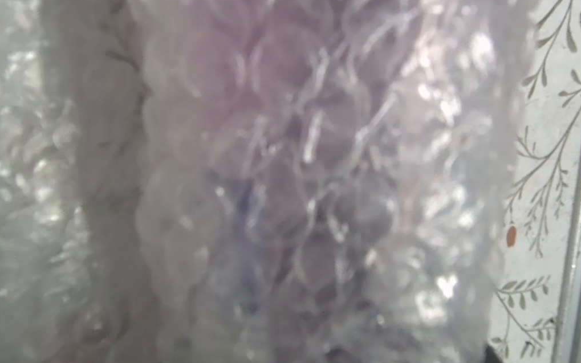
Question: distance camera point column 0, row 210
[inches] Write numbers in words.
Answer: three inches

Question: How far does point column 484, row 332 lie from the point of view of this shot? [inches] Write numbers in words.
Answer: three inches

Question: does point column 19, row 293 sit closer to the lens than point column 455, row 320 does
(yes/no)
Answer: no

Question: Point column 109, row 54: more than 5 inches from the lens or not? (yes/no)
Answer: no

